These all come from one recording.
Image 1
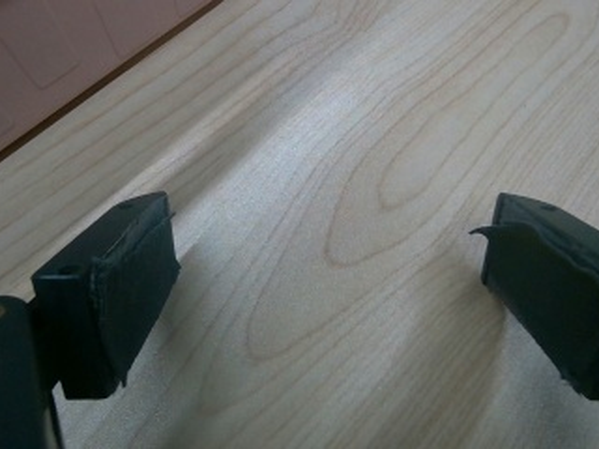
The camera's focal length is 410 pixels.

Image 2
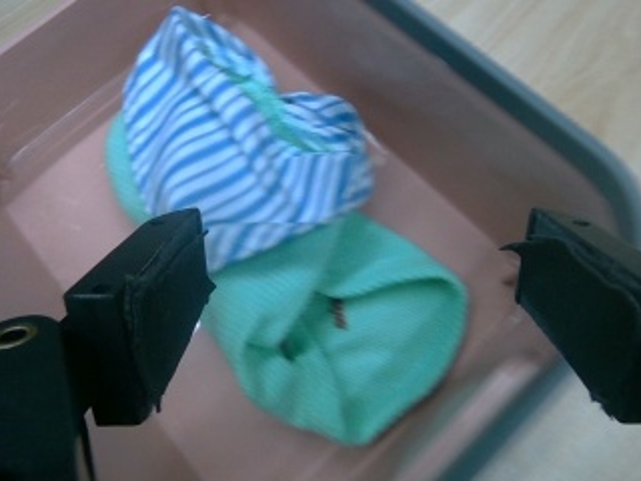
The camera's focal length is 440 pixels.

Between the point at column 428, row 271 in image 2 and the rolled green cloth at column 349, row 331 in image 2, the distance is 46 millimetres.
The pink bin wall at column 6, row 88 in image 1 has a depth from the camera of 106 millimetres.
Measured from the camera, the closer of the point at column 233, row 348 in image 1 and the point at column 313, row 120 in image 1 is the point at column 233, row 348 in image 1.
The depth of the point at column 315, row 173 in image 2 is 184 millimetres.
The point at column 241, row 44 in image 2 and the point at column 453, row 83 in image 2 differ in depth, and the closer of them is the point at column 453, row 83 in image 2.
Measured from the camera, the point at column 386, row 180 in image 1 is 116 millimetres away.
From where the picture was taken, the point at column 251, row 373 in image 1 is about 94 millimetres away.
